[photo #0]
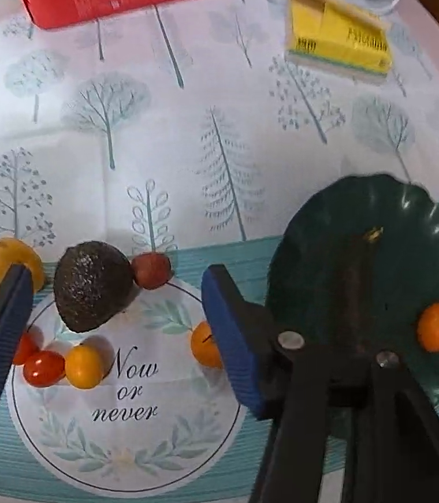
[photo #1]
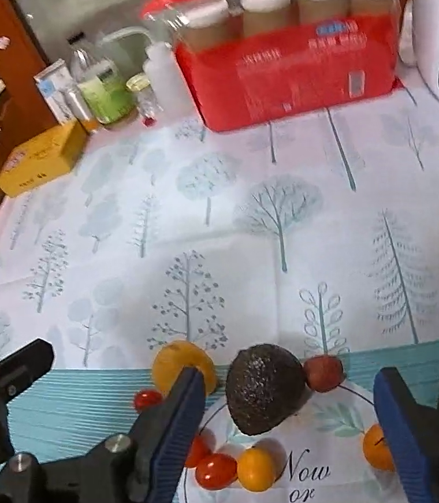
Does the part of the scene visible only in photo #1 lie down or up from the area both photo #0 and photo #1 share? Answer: up
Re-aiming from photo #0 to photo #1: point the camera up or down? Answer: up
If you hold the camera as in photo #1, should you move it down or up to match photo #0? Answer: down
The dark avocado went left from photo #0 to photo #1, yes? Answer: no
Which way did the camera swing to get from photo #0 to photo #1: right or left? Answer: left
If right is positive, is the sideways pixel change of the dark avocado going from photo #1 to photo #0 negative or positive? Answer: negative
